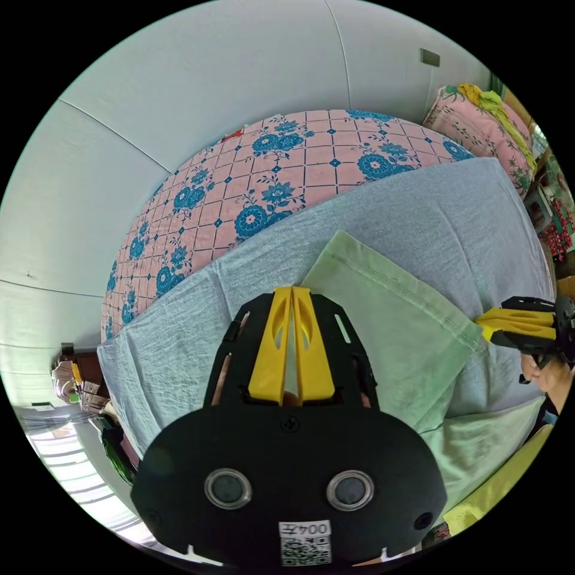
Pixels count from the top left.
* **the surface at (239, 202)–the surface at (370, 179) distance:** 0.231 metres
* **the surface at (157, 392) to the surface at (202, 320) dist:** 0.263 metres
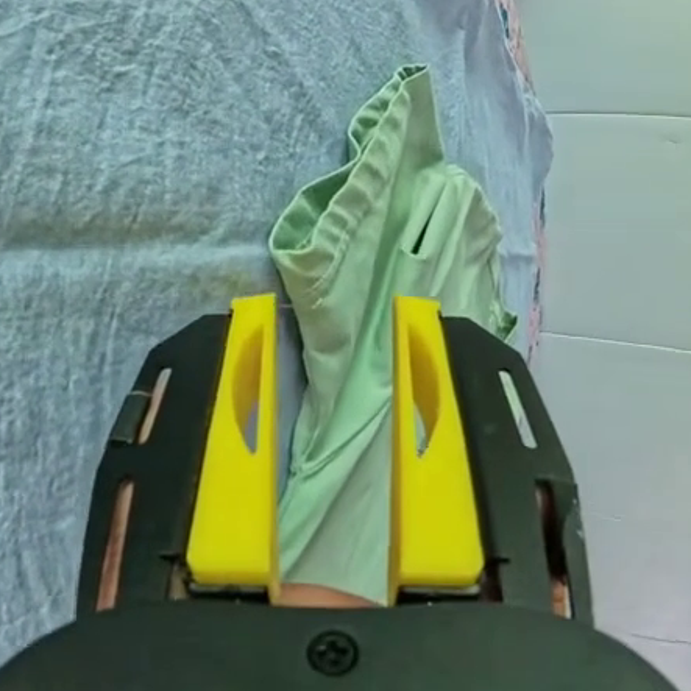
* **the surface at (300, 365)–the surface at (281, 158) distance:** 0.119 metres
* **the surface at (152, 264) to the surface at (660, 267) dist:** 1.447 metres
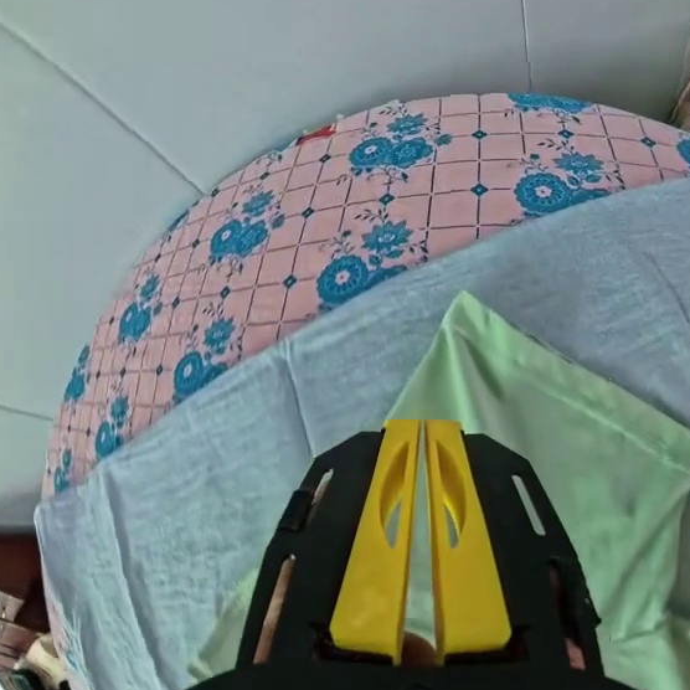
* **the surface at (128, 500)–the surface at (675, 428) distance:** 0.644 metres
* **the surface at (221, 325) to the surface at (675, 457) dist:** 0.506 metres
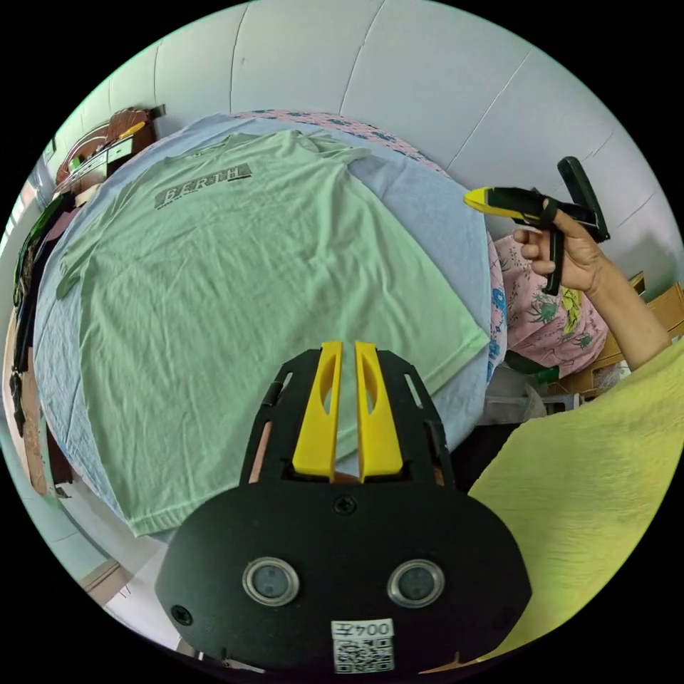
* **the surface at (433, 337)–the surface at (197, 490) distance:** 0.432 metres
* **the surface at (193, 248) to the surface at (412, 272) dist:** 0.409 metres
